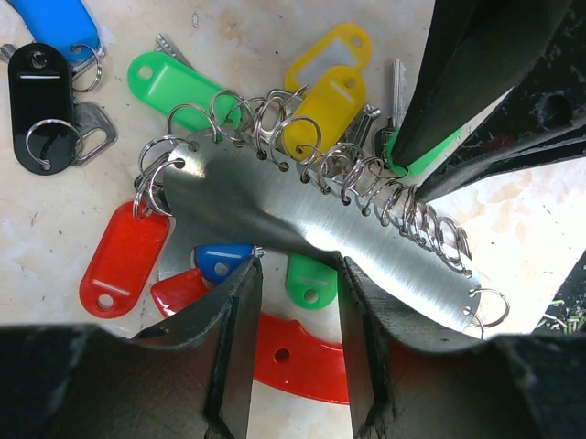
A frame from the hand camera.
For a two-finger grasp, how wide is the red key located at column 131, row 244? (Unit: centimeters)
~2 centimeters
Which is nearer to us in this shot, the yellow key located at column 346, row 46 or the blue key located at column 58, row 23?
The blue key
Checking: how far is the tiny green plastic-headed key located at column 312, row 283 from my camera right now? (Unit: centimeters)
~15 centimeters
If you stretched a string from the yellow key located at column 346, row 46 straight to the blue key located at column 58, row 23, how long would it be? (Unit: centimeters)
~12 centimeters
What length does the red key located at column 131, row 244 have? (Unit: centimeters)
~4 centimeters
